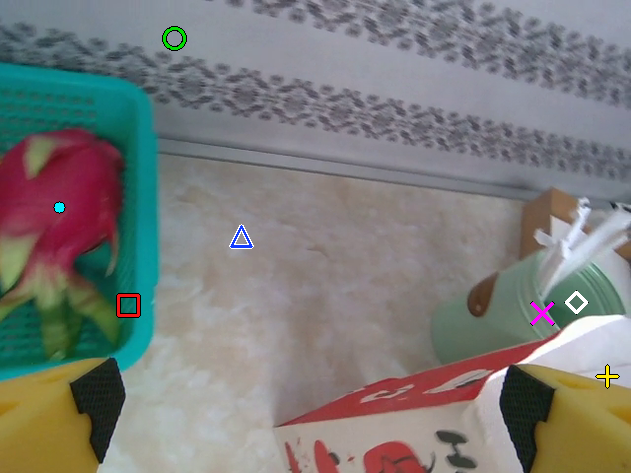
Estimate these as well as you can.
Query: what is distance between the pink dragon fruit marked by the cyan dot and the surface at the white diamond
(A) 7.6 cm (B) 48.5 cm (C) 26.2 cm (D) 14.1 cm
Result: (B)
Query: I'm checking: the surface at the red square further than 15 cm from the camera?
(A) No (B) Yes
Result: (B)
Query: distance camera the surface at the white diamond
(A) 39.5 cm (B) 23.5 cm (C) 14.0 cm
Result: (A)
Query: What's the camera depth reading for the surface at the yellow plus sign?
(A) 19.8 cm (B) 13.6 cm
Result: (A)
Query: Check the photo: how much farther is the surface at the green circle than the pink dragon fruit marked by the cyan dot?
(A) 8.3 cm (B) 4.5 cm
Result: (A)
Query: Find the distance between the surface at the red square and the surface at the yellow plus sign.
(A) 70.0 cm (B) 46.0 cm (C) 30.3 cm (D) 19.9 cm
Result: (C)
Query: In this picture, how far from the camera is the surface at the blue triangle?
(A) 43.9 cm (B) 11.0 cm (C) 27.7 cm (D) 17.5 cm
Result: (A)
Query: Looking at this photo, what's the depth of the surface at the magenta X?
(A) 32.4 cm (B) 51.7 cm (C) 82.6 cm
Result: (A)
